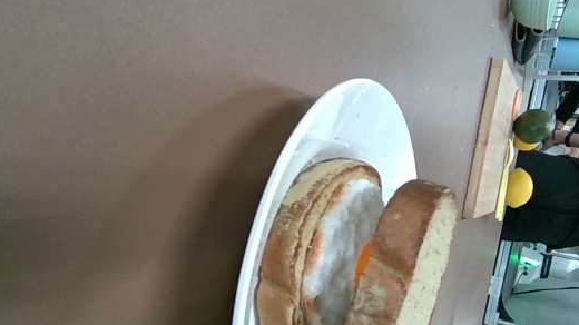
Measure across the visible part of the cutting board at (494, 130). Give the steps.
Actual size ≈ 23.8 cm
Opposite edges: (479, 215), (507, 63)
Apparent size = sqrt((507 - 479)^2 + (215 - 63)^2) = 155 px
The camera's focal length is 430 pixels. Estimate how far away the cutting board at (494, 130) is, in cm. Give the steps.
Distance from the camera = focal length * actual size / apparent size = 430 * 23.8 / 155 = 66.0 cm
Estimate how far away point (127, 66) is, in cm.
13.0
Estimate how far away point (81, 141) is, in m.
0.122
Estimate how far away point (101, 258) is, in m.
0.134
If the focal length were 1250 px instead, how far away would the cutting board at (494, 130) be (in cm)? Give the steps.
Distance from the camera = focal length * actual size / apparent size = 1250 * 23.8 / 155 = 191.9 cm
